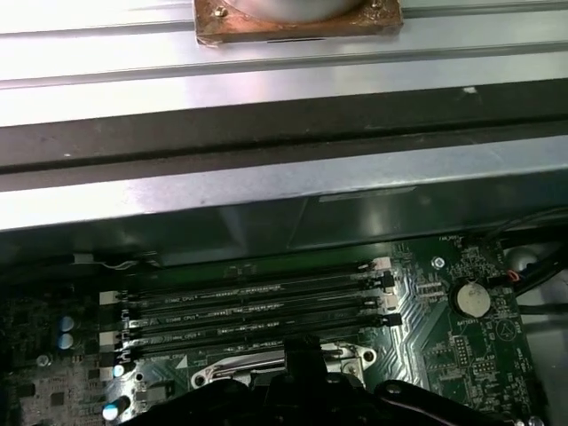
Work out how far pixel (361, 248) is from the camera's viewpoint. Answer in centimetres. No need to be exact.
21
Work out how far pixel (363, 253) is from the camera's viewpoint. Answer in centimetres. No need to be exact.
21
Work out how far pixel (410, 292) is from the camera's viewpoint. Answer in centimetres. No need to be exact.
21
Work out how far pixel (408, 105) is from the camera's viewpoint. Answer in centimetres. No need to be exact.
7
